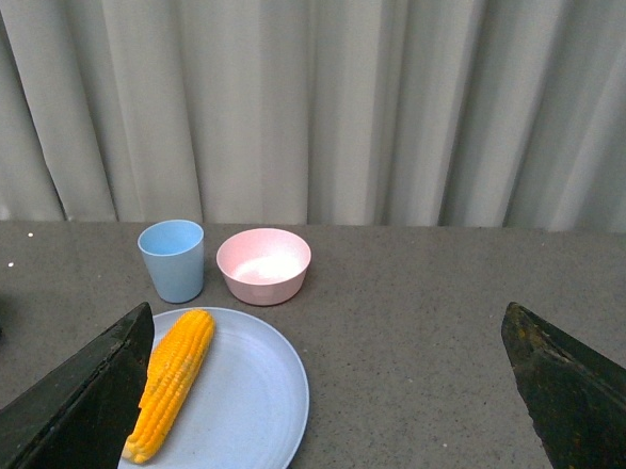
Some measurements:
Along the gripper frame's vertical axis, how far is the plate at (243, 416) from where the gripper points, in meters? down by 0.283
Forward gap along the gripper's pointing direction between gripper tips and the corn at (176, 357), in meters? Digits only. 0.202
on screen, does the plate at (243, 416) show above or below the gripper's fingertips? below
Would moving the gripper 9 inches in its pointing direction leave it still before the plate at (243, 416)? nope
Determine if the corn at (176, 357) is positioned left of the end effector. yep
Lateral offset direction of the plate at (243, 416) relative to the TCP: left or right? left
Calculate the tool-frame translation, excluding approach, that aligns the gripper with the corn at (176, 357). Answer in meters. left by 0.110, down by 0.242
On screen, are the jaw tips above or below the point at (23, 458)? above
